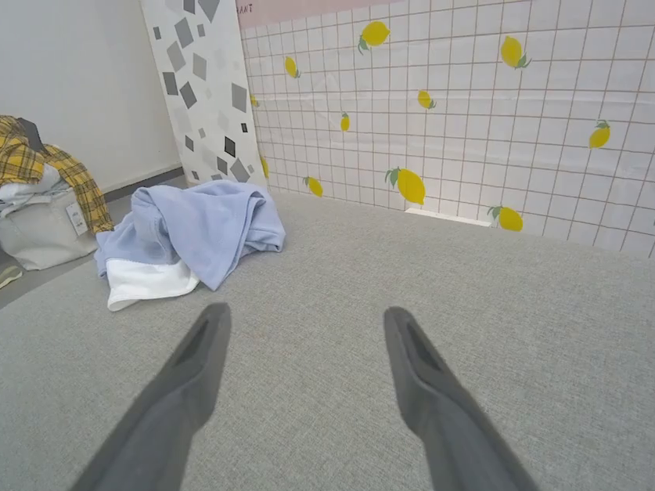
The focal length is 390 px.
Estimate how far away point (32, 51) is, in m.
1.572
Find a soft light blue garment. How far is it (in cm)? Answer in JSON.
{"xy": [203, 224], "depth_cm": 41.5}
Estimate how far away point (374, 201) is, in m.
1.132
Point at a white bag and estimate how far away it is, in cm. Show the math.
Pixel: (37, 236)
Opposite edges: (31, 204), (53, 265)
Size in the image = sqrt((53 - 31)**2 + (265 - 204)**2) = 65 px
Real size ~ 23.5 cm
Distance = focal length * real size / size in the image = 390 * 23.5 / 65 = 141.0 cm
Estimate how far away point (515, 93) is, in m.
0.776
